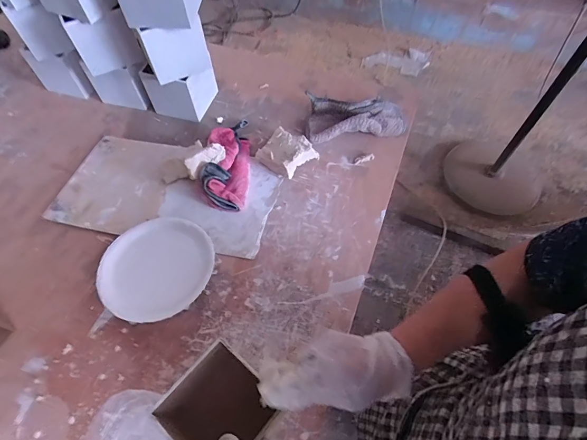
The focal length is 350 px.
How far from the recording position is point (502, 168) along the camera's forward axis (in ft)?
4.919

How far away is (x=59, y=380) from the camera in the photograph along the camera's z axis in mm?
500

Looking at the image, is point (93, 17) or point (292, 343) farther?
point (93, 17)

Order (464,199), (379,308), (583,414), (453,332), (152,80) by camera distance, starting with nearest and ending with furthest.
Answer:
1. (583,414)
2. (453,332)
3. (152,80)
4. (379,308)
5. (464,199)

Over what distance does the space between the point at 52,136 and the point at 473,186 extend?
1.504 meters

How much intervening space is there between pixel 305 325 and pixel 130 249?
0.302m

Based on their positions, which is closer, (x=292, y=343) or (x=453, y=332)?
(x=453, y=332)

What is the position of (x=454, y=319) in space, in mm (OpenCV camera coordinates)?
(174, 108, 375)

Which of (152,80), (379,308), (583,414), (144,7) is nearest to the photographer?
(583,414)

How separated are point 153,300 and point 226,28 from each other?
2.251m

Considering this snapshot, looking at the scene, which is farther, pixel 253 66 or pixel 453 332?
pixel 253 66

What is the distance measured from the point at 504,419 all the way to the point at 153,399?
0.434 m

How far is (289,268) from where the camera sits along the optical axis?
59.1 cm

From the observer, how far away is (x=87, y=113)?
80.7 centimetres

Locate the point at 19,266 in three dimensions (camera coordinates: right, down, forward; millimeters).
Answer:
(-466, 78, 590)

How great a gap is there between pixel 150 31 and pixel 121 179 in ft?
0.923

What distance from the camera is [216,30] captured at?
224.8 centimetres

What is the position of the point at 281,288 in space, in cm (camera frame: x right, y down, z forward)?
(-2.0, 11.3, 57.2)

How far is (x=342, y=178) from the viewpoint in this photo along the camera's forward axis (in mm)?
695

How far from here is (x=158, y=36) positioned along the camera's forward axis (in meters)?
0.623

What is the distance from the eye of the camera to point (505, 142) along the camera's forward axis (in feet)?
5.283

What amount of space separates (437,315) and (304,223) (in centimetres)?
30.6

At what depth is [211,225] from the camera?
0.638 m
